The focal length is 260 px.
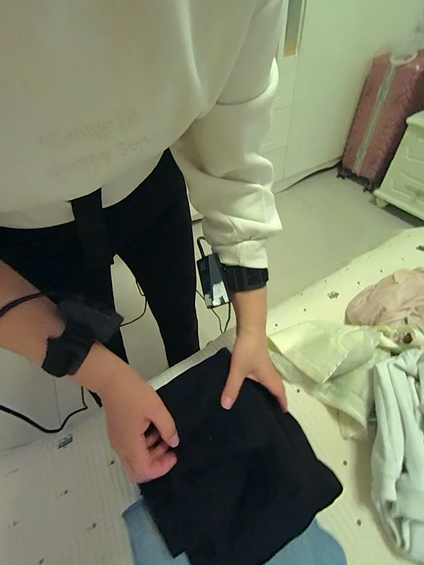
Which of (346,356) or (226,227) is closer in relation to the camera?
(226,227)

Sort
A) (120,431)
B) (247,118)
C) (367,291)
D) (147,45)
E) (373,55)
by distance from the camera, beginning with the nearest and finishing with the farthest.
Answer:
(147,45)
(247,118)
(120,431)
(367,291)
(373,55)

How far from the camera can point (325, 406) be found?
1.467 feet

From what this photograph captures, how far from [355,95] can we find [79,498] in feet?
6.28

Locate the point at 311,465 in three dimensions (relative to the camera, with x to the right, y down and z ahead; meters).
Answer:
(0.135, 0.250, 0.356)

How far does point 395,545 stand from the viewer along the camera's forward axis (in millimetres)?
337

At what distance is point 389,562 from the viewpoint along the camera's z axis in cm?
33.7

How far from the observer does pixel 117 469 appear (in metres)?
0.42

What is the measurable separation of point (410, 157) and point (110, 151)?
4.873ft

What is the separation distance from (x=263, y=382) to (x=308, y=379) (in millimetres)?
138

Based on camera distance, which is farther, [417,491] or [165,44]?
[417,491]

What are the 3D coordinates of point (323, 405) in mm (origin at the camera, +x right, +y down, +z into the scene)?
(192, 210, 448)

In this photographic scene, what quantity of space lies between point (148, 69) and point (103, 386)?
0.31 metres

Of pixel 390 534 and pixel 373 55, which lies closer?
pixel 390 534

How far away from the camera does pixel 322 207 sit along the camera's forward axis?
1764 millimetres

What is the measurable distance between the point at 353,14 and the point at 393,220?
3.279 feet

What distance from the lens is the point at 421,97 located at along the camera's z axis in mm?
1144

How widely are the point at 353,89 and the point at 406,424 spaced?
1.67 m

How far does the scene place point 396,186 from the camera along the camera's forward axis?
1.30 m

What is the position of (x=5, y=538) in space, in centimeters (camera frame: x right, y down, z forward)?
(-29.4, 36.4, 37.1)

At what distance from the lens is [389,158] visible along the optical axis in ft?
4.28

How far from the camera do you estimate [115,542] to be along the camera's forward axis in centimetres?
36.6

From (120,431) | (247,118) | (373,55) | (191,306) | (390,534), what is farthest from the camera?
(373,55)
